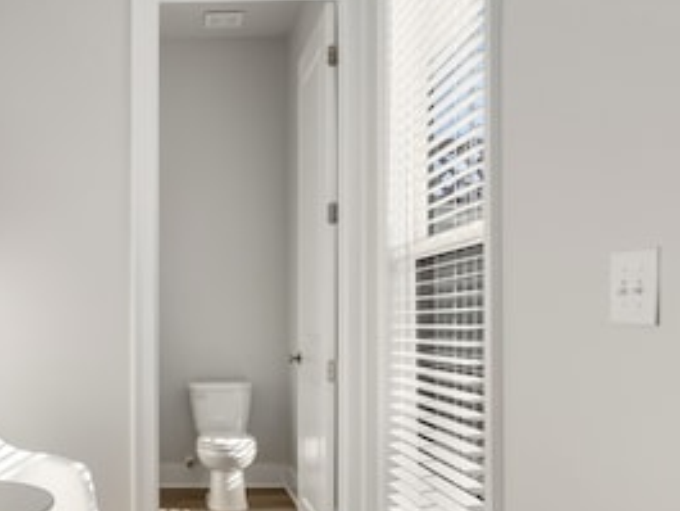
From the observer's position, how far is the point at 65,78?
3.28 meters

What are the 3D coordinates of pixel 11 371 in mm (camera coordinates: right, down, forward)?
(-1240, 436, 3185)

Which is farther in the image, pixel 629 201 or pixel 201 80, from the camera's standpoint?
pixel 201 80

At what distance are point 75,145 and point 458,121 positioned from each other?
59.6 inches

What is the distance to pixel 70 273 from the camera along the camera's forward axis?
3.24 metres

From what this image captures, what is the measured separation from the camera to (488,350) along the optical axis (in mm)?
2123

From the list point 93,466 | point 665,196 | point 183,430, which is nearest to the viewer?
point 665,196

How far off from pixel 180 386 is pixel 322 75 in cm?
245

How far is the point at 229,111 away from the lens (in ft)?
18.2

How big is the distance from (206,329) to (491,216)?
3.57 meters

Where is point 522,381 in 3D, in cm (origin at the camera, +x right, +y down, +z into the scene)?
(37, 27, 202)

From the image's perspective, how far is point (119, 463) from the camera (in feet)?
10.6

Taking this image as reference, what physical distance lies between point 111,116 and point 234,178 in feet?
7.40

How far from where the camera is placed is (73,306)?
324 cm

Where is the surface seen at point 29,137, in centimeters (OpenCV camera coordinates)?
(-118, -46, 325)

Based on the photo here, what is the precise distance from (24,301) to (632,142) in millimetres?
2327

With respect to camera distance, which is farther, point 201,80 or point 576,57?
point 201,80

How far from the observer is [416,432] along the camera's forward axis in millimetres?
2799

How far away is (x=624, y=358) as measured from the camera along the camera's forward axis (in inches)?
63.8

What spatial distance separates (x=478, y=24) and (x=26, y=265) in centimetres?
184

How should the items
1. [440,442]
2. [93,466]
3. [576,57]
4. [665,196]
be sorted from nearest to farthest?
[665,196]
[576,57]
[440,442]
[93,466]

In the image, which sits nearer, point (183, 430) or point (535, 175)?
point (535, 175)

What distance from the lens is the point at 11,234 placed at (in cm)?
322
